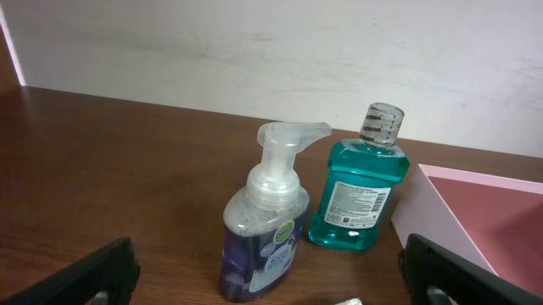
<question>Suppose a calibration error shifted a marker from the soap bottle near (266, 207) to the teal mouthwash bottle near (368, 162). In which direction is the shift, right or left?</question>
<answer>right</answer>
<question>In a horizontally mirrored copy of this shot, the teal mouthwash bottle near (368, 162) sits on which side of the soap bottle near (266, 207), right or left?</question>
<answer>left</answer>
